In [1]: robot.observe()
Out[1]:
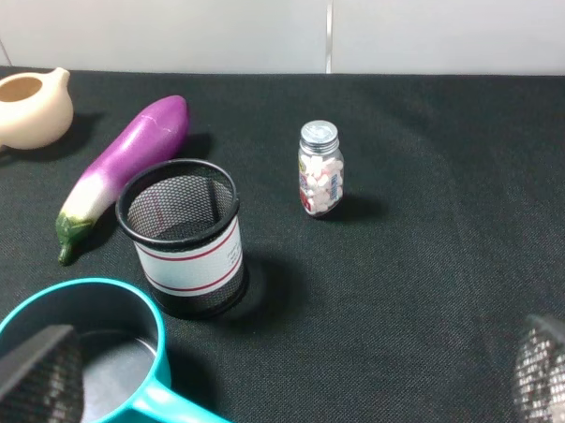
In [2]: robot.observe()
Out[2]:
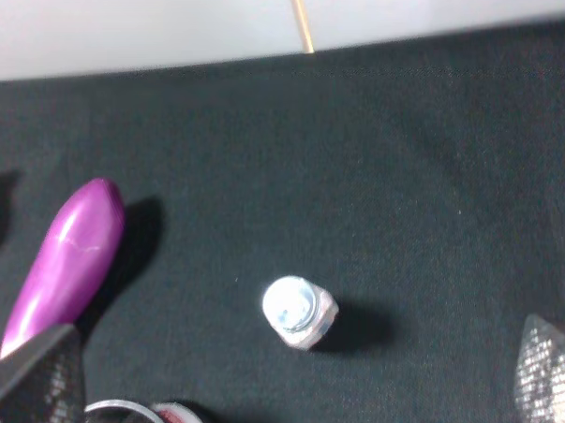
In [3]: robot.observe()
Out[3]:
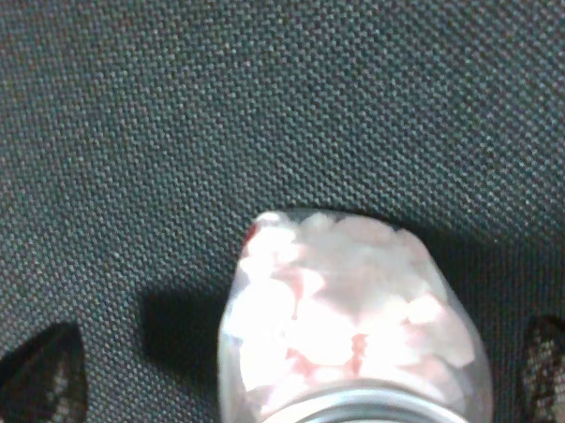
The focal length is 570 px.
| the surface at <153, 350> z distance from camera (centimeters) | 14.9 |
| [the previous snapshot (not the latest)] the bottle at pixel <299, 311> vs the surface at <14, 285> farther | surface at <14, 285> |
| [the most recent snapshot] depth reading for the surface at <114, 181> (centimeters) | 13.7 |
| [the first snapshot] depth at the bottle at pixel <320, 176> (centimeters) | 49.3 |
